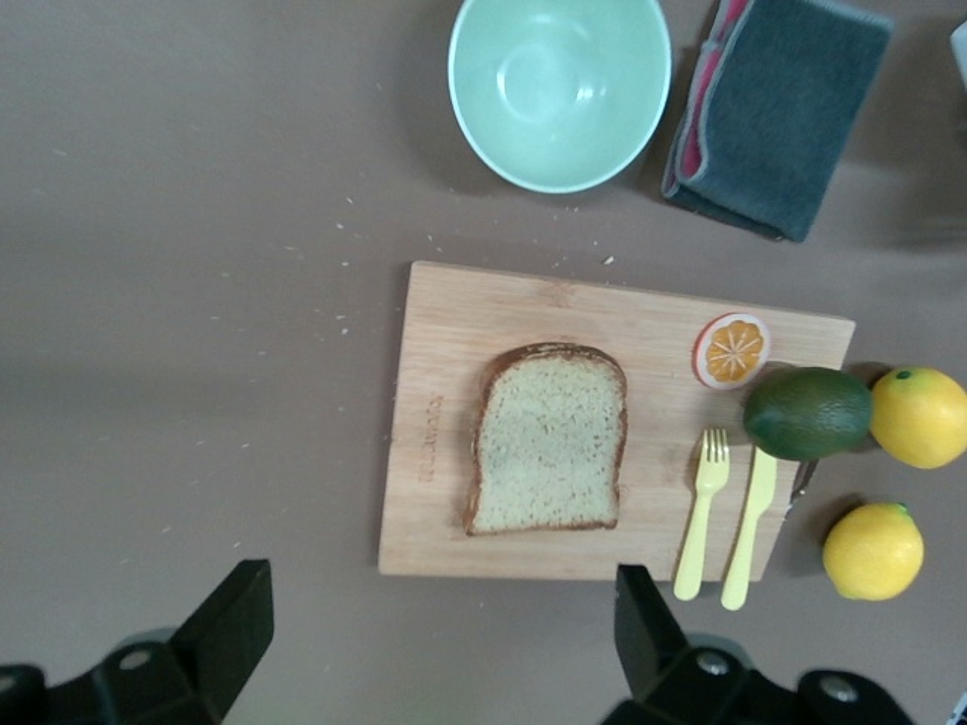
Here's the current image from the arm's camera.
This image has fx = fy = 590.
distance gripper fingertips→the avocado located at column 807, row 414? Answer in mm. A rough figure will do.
310 millimetres.
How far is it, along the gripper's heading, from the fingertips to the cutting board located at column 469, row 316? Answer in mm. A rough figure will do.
232 millimetres.
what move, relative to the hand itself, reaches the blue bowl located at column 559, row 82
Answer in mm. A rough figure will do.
Right 56 millimetres; up 206 millimetres; forward 208 millimetres.
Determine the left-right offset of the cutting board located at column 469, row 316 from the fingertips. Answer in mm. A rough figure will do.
Right 1 millimetre.
